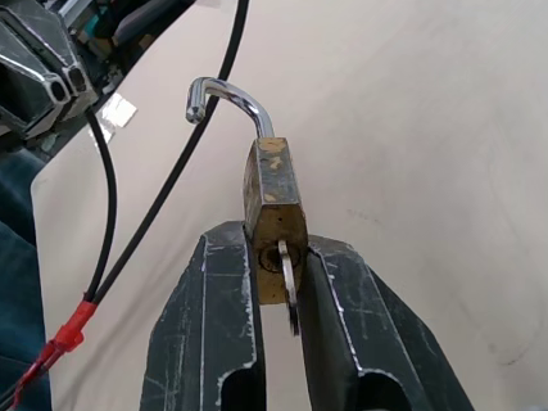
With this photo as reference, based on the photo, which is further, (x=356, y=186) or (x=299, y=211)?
(x=356, y=186)

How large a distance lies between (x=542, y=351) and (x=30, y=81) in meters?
0.17

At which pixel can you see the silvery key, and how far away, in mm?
(289,290), 85 mm

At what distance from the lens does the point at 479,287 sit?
0.20m

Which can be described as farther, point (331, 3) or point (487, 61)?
point (331, 3)

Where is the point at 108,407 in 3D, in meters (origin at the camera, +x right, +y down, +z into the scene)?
(-0.099, 0.122, 0.293)

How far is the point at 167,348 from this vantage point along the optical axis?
6.4cm

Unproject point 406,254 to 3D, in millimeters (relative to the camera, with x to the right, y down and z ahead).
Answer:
(58, 22, 227)

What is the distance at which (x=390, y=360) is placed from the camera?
6.5cm

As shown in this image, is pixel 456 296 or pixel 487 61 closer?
pixel 456 296

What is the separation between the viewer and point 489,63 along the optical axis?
26.5cm

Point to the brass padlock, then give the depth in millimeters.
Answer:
(274, 188), 92 millimeters

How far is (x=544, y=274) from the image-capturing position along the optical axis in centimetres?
18.6

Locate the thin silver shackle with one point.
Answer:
(245, 100)

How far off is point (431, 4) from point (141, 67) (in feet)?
1.48

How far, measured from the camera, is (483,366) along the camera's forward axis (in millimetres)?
180

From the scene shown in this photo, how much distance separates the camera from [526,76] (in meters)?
0.24

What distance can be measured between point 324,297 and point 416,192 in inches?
7.09

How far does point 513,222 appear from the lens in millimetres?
205
